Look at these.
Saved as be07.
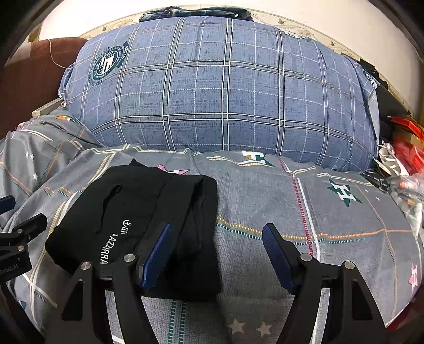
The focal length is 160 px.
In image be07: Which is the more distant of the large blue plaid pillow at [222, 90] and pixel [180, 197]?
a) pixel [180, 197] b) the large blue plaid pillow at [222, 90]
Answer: b)
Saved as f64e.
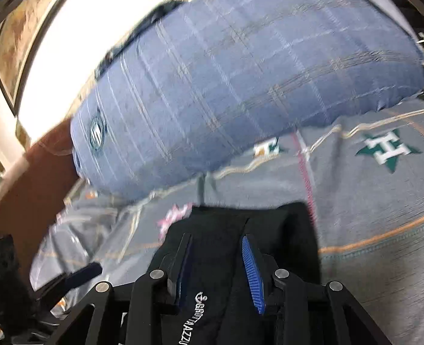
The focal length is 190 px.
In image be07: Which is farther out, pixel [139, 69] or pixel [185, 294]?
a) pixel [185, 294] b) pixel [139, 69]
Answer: b)
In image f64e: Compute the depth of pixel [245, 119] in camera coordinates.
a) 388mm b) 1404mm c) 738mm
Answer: a)
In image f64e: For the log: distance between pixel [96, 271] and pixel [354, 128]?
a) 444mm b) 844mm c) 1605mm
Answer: a)
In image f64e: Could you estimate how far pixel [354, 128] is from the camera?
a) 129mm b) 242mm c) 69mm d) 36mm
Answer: b)
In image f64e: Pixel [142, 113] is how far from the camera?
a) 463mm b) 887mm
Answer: a)
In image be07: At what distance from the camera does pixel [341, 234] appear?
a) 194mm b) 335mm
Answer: a)
